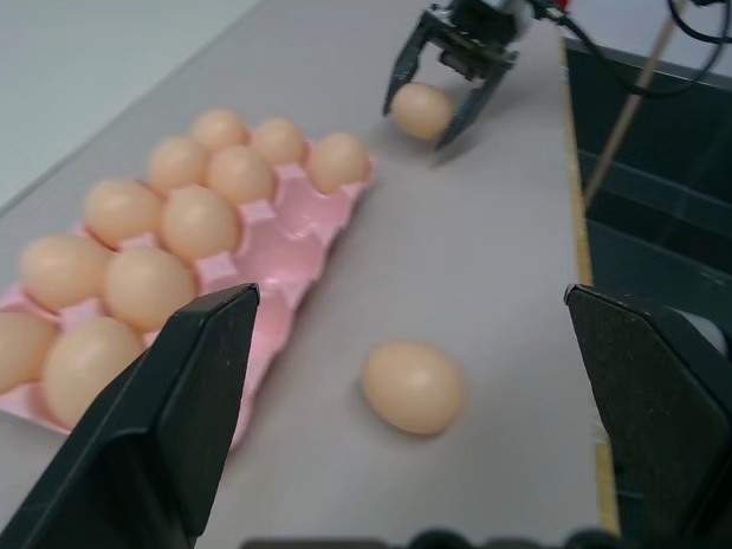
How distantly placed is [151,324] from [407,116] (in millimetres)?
229

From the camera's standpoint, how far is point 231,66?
17.99 inches

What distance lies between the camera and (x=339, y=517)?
0.183m

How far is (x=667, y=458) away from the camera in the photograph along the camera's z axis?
0.070 metres

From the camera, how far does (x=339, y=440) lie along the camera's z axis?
0.205 metres

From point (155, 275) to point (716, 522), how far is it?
0.689ft

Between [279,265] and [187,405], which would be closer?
[187,405]

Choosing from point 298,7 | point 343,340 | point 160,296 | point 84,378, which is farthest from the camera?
point 298,7

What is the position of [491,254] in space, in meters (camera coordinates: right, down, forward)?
(0.078, -0.012, 0.290)

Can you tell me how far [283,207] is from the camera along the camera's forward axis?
27.5 cm

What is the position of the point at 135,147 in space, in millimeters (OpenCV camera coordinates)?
(-177, -98, 356)

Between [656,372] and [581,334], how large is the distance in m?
0.026

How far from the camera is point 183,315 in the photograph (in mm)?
78

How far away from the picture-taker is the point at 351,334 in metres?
0.245

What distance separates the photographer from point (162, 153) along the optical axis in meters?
0.276

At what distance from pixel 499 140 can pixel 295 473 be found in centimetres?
30.2

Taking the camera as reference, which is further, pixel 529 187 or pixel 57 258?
pixel 529 187

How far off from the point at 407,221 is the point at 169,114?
23.3 centimetres

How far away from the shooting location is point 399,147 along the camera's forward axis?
36.7 cm

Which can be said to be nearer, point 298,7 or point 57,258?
point 57,258

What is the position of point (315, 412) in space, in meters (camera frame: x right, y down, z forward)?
(-0.023, 0.063, 0.214)

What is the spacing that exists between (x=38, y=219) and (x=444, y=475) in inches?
11.40

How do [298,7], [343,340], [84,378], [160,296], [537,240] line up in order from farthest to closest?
[298,7] → [537,240] → [343,340] → [160,296] → [84,378]
